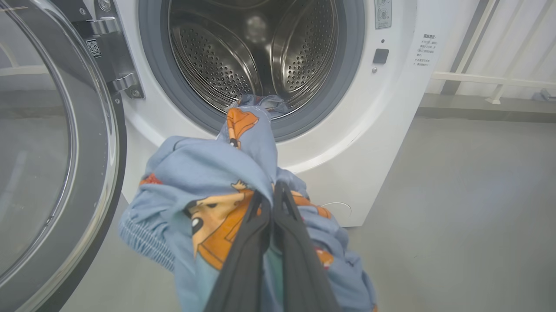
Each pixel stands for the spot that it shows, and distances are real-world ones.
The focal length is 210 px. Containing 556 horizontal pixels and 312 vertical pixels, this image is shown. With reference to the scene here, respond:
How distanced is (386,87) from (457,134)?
0.972 meters

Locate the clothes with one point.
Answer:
(209, 181)

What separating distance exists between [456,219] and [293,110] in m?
0.609

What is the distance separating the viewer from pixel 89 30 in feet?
0.775

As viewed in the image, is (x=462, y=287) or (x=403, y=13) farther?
(x=462, y=287)

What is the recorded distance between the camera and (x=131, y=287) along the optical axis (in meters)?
0.455

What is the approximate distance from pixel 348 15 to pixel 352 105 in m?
0.141

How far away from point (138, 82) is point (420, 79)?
440 millimetres

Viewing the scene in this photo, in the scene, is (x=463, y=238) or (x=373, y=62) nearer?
(x=373, y=62)

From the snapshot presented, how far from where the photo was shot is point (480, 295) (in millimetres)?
438

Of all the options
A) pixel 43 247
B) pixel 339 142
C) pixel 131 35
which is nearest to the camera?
pixel 43 247

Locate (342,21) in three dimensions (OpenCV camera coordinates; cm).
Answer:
(9.7, -19.0, 30.6)

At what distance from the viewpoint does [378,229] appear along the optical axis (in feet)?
1.893

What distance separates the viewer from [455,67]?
3.803 feet

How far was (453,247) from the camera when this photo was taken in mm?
534

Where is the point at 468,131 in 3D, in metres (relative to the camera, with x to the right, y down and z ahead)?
(0.988, -0.101, 1.050)

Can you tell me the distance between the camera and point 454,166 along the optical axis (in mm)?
808

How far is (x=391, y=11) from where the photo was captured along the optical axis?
293mm
